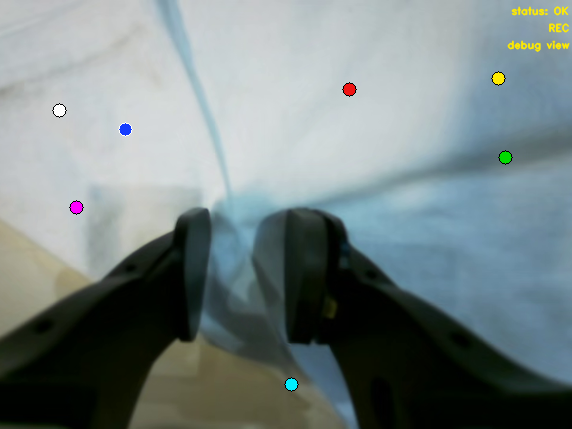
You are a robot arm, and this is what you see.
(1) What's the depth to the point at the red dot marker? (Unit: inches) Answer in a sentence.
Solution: From the viewpoint of this photo, the point at the red dot marker is 4.7 inches away.
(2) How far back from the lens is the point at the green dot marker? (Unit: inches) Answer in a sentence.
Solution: The estimated depth of the point at the green dot marker from the camera is 4.9 inches.
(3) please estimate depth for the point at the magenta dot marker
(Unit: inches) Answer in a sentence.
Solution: Looking through the camera, the point at the magenta dot marker is about 5.0 inches away.
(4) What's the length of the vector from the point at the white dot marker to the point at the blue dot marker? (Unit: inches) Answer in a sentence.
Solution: In the real scene, the point at the white dot marker and the point at the blue dot marker are separated by 1.0 inches, point to point.
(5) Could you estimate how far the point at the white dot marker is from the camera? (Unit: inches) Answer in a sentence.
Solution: The estimated depth of the point at the white dot marker from the camera is 4.7 inches.
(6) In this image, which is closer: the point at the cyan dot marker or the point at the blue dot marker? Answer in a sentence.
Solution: For the point at the cyan dot marker versus the point at the blue dot marker, closer to the camera is the point at the blue dot marker.
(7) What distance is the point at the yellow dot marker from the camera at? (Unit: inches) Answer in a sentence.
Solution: The point at the yellow dot marker sits 4.7 inches from the camera.
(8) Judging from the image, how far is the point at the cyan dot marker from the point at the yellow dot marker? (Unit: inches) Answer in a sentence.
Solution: The actual distance between the point at the cyan dot marker and the point at the yellow dot marker is close to 5.7 inches.
